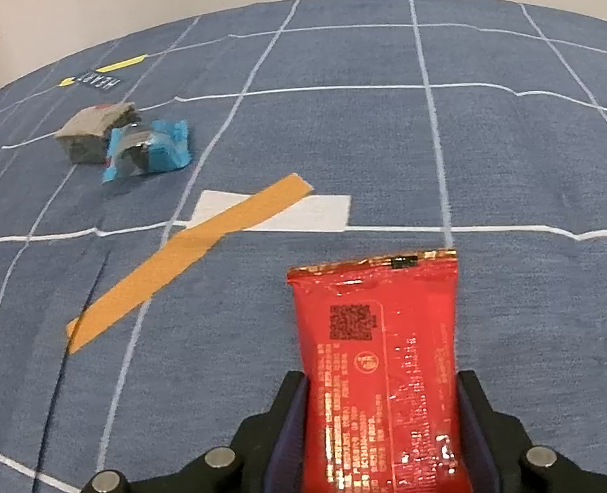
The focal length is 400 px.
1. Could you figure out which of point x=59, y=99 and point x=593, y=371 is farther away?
Point x=59, y=99, it's more distant.
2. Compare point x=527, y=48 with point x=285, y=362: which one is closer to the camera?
Pretty sure it's point x=285, y=362.
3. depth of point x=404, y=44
Looks like 285 millimeters.
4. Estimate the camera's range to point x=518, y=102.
It's 215 millimeters away.
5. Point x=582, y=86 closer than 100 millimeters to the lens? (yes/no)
no
